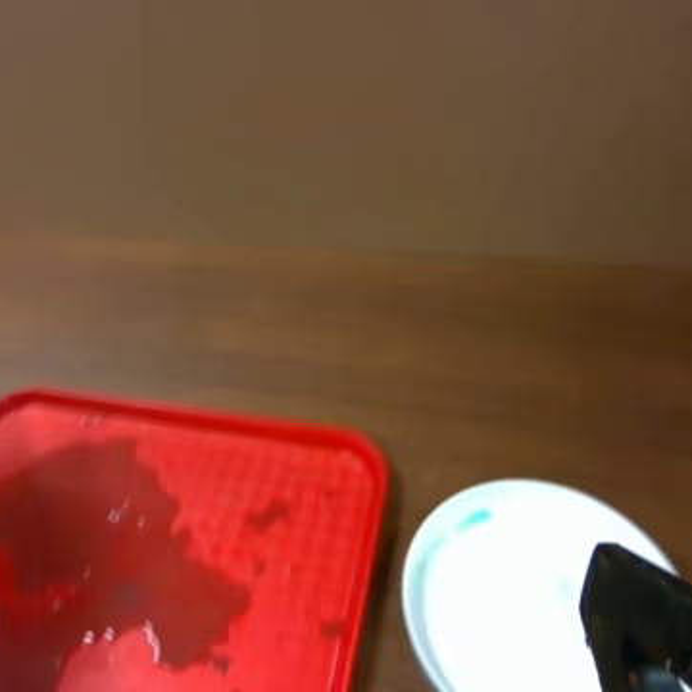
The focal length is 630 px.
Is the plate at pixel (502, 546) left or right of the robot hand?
right
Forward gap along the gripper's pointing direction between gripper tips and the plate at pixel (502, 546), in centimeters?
28.9
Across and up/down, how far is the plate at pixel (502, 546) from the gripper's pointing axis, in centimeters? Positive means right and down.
[16.1, 26.0]
